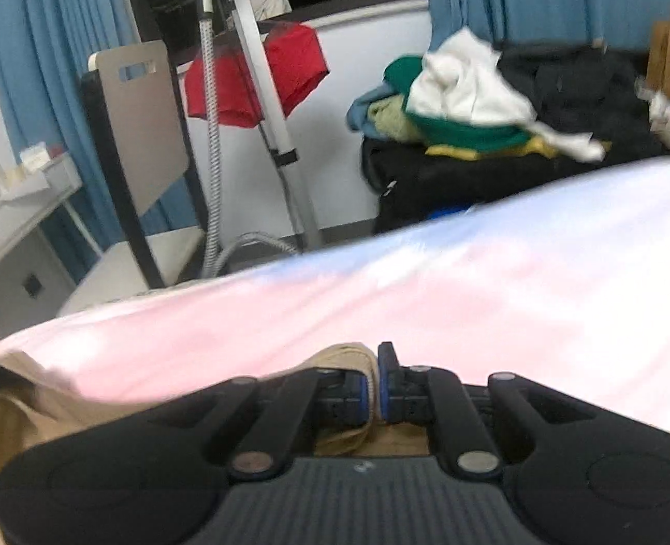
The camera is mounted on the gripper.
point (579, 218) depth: 0.198 m.
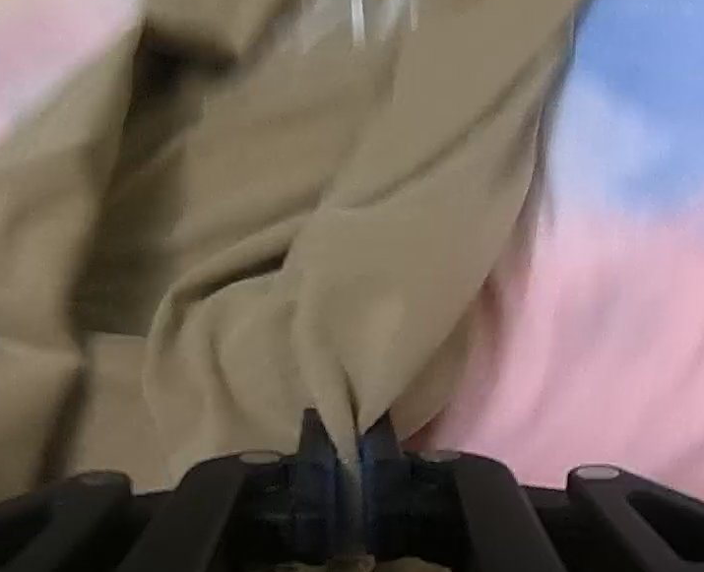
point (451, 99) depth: 0.268 m.
